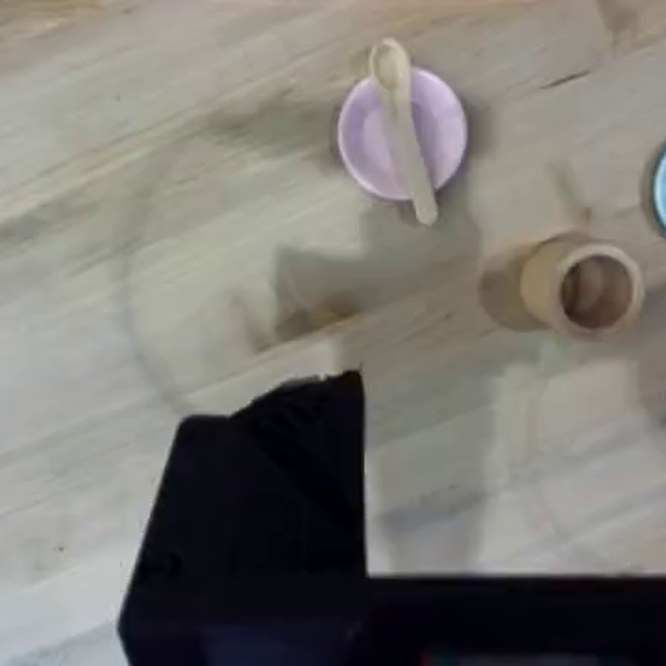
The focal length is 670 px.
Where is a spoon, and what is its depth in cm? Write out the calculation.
Pixel: (391, 67)
Endpoints: (385, 41), (420, 221)
Apparent size = √((420 − 385)² + (221 − 41)²) = 183 px
Physical size ≈ 10.7 cm
Depth = focal length × physical size ÷ apparent size = 670 × 10.7 ÷ 183 = 39.2 cm
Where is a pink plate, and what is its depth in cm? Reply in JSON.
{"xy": [439, 117], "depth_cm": 41.4}
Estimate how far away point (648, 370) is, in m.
0.46
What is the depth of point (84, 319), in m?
0.43
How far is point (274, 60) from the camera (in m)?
0.41
